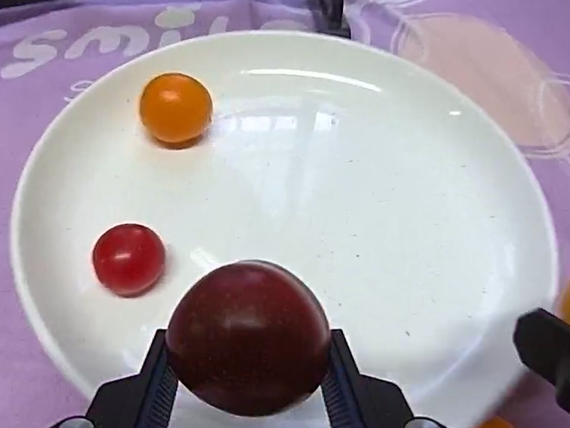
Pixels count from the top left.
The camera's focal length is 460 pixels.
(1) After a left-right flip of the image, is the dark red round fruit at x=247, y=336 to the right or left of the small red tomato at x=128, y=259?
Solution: Left
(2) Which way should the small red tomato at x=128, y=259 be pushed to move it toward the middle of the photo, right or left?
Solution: Right
